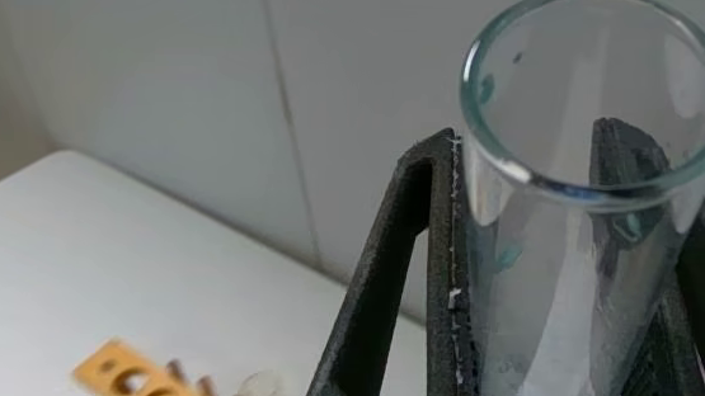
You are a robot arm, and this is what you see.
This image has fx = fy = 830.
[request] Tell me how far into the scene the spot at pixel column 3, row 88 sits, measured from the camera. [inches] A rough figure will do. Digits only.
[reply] 39
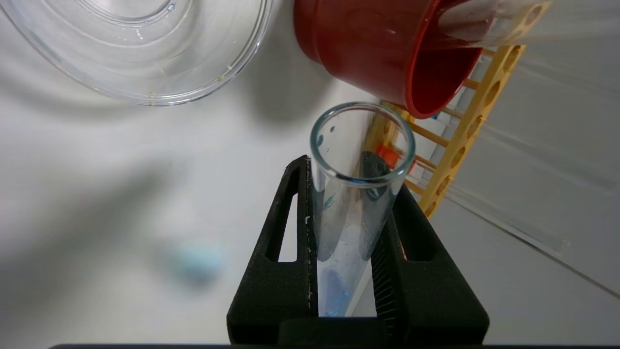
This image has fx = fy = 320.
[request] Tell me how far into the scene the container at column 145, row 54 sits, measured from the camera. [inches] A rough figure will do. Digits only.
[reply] 6
